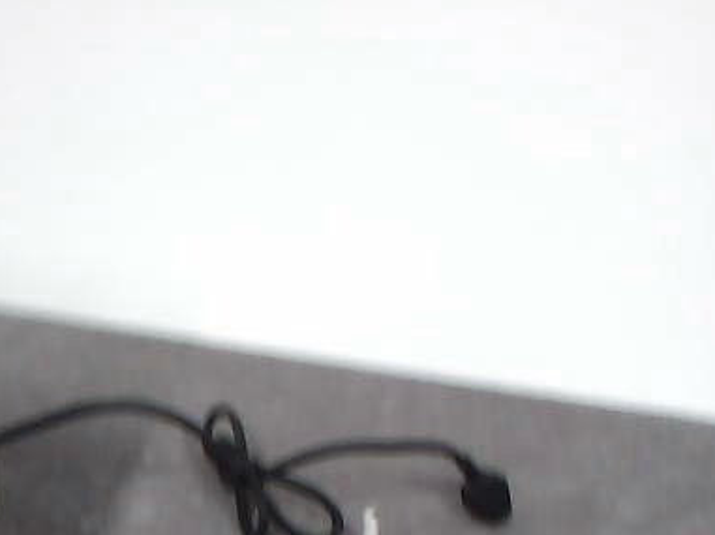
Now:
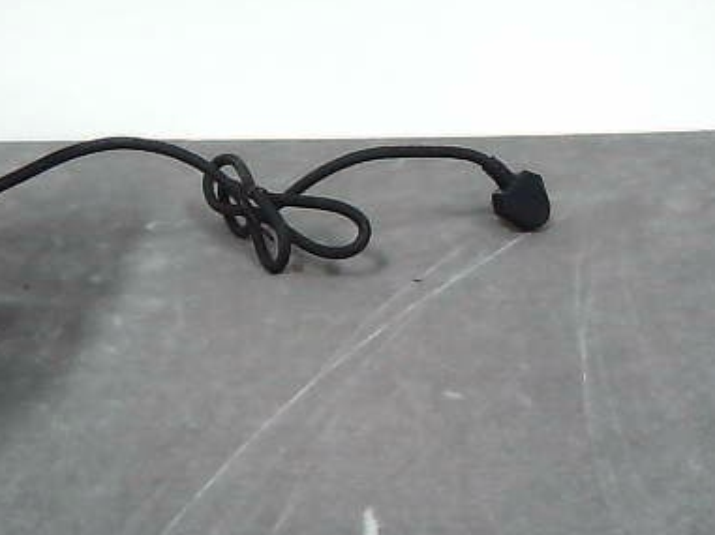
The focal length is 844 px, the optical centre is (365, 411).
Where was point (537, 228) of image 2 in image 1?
[497, 521]
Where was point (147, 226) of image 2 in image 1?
[143, 455]
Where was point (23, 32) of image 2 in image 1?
[64, 231]
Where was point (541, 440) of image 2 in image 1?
out of view
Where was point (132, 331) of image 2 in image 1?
out of view
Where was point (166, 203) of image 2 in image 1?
[165, 429]
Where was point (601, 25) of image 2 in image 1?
[587, 317]
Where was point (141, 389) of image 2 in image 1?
out of view
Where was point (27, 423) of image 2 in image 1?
out of view
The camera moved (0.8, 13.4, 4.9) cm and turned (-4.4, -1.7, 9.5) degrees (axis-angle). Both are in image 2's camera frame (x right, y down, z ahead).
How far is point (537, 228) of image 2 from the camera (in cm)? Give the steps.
In image 1: (497, 521)
Lens distortion: small
With the camera's turn undone = (497, 521) rotated by (4.4, 1.7, -9.5) degrees = (533, 431)
Disparity in y = 431 - 228 = 203 px
Pixels from centre = 431 - 411 = 20 px
Depth = (focal length * move down - pixels from centre * move ahead) / disparity = (844 * 13.4 - 20 * 4.9) / 203 = (11309.6 - 98) / 203 = 11211.6 / 203 = 55.2 cm
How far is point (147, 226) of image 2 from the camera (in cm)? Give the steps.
In image 1: (143, 455)
Lens distortion: small
With the camera's turn undone = (143, 455) rotated by (4.4, 1.7, -9.5) degrees = (175, 424)
Disparity in y = 424 - 226 = 198 px
Pixels from centre = 424 - 411 = 13 px
Depth = (focal length * move down - pixels from centre * move ahead) / disparity = (844 * 13.4 - 13 * 4.9) / 198 = (11309.6 - 63.7) / 198 = 11245.9 / 198 = 56.8 cm
